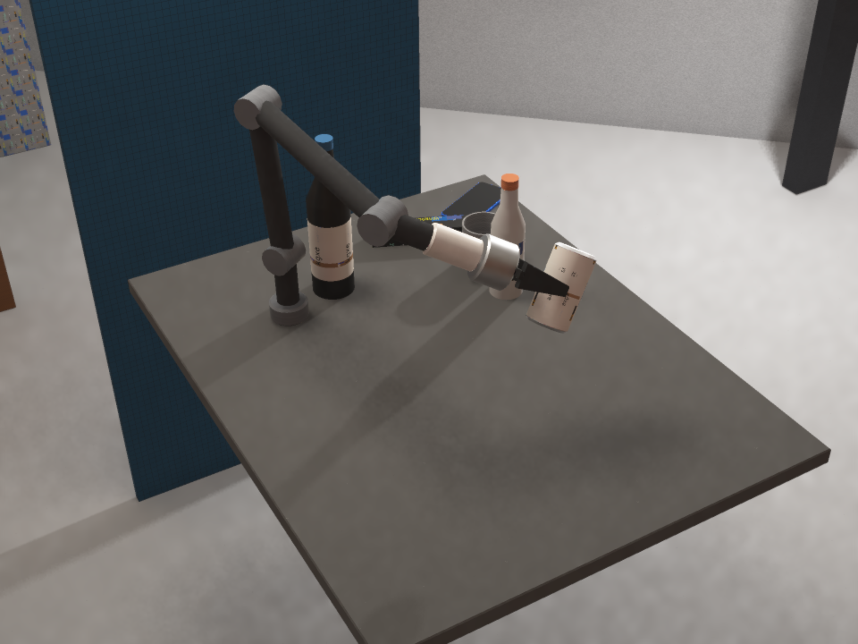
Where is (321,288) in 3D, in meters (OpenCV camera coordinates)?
(-0.192, -0.060, 2.082)

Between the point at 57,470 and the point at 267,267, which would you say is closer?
the point at 267,267

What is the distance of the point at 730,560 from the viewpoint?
2673 mm

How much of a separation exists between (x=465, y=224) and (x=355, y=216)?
271mm

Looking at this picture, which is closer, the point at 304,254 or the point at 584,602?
the point at 304,254

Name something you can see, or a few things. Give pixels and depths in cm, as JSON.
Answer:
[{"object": "can", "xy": [569, 274], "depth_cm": 169.5}]

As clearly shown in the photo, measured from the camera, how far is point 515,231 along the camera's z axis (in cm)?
200.5

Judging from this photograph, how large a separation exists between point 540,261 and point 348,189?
61.6cm

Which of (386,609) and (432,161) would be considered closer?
(386,609)

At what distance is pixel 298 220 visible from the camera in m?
2.641

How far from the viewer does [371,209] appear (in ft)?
5.332

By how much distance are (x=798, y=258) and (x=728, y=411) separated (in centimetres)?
199.8

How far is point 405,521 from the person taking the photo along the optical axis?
1653mm

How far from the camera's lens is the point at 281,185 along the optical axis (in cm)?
189.4

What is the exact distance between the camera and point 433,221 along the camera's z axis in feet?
7.347

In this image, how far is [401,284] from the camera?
2.127 meters

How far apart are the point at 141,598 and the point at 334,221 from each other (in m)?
1.095

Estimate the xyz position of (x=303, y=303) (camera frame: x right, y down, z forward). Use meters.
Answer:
(-0.217, -0.032, 2.021)
